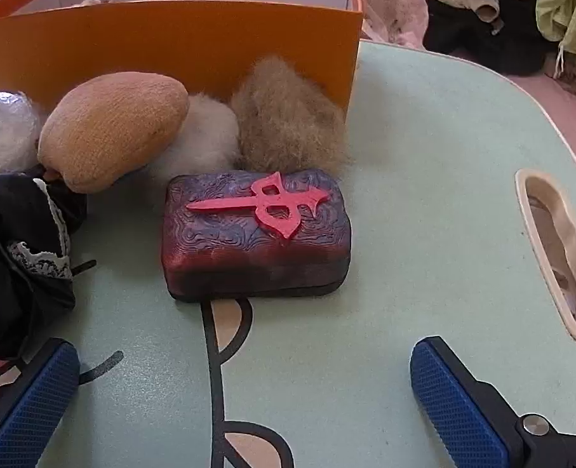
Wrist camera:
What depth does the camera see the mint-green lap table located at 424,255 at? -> 15.2 centimeters.
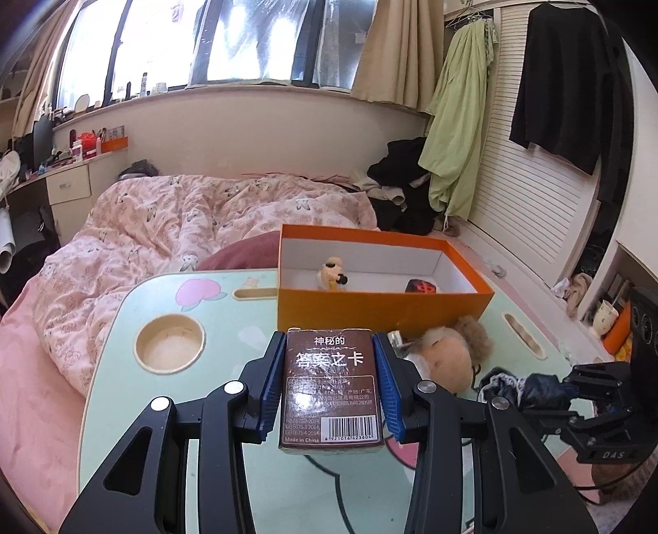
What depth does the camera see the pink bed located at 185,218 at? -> 67.1 centimeters.
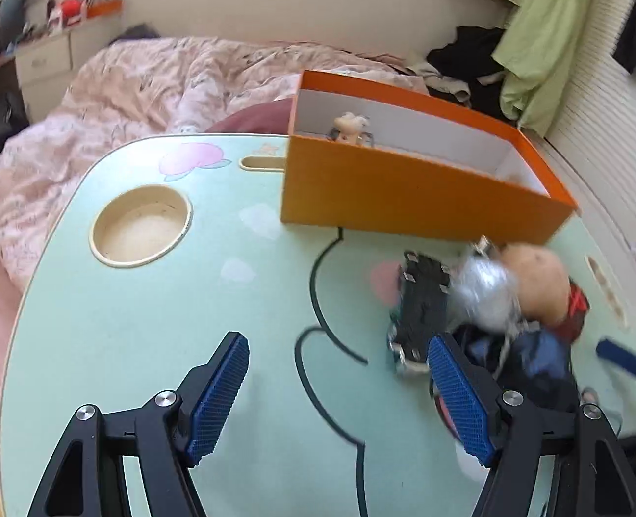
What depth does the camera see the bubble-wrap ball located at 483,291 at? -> 13.6 centimeters.
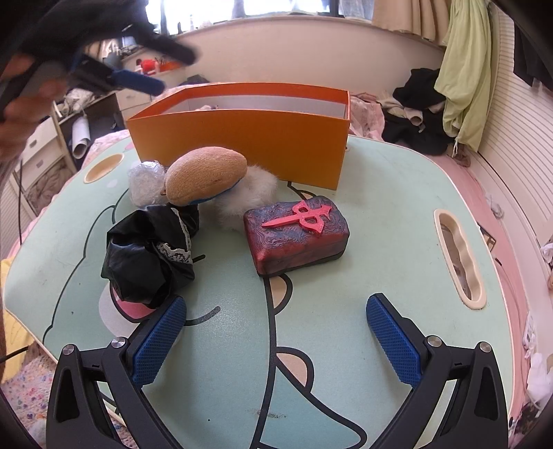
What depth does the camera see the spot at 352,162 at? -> 22.7 centimeters.
